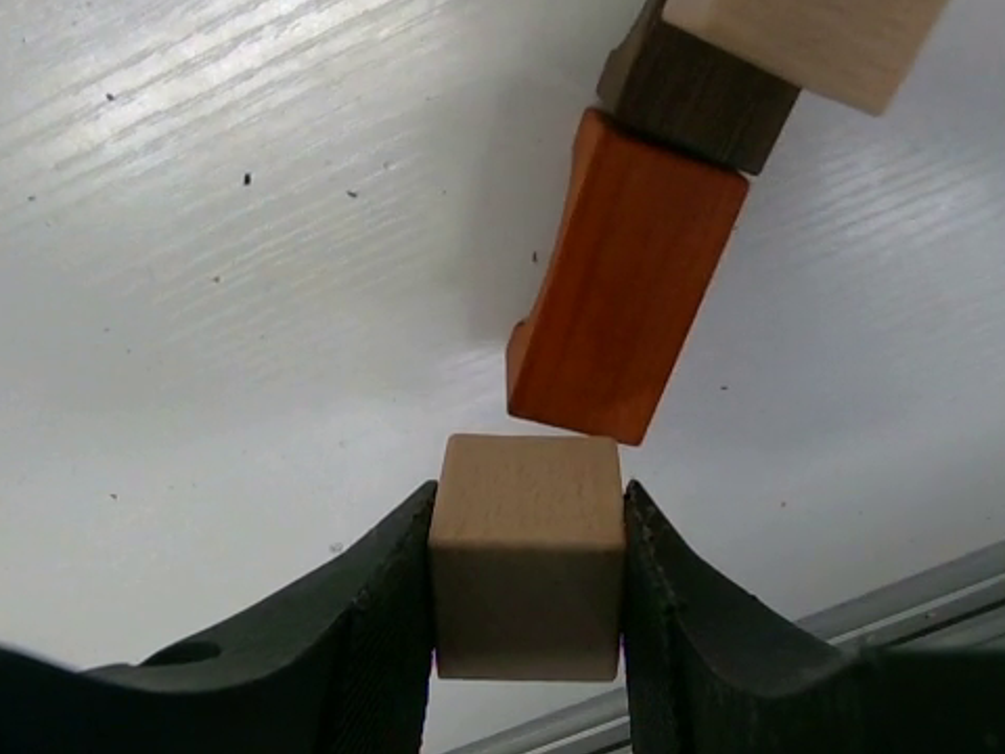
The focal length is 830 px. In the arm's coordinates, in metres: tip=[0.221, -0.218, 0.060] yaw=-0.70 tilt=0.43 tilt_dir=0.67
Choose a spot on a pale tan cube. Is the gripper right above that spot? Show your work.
Pale tan cube: pixel (528, 509)
Where the gripper would land: (529, 493)
Gap right in the picture ≈ -0.002 m
Gap up in the picture ≈ 0.007 m
Picture right, in the arm's axes = (cos(yaw), sin(yaw)) = (cos(-0.70), sin(-0.70)) = (0.765, -0.644)
Picture up, in the arm's axes = (-sin(yaw), cos(yaw)) = (0.644, 0.765)
Move = gap right × picture right + gap up × picture up = -0.002 × (0.765, -0.644) + 0.007 × (0.644, 0.765) = (0.003, 0.007) m
New position = tip + move = (0.221, -0.218) + (0.003, 0.007) = (0.224, -0.211) m
Length of the move = √(0.003² + 0.007²) = 0.008 m
Lined up (within 0.02 m)? 0.008 < 0.02, so yes
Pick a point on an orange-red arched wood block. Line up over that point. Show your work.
Orange-red arched wood block: pixel (650, 216)
Where the gripper would land: (529, 493)
Gap right in the picture ≈ 0.024 m
Gap up in the picture ≈ 0.045 m
Picture right, in the arm's axes = (cos(yaw), sin(yaw)) = (cos(-0.70), sin(-0.70)) = (0.765, -0.644)
Picture up, in the arm's axes = (-sin(yaw), cos(yaw)) = (0.644, 0.765)
Move = gap right × picture right + gap up × picture up = 0.024 × (0.765, -0.644) + 0.045 × (0.644, 0.765) = (0.047, 0.019) m
New position = tip + move = (0.221, -0.218) + (0.047, 0.019) = (0.268, -0.199) m
Length of the move = √(0.047² + 0.019²) = 0.051 m
Lined up already (within 0.02 m)? 0.051 ≥ 0.02, so no
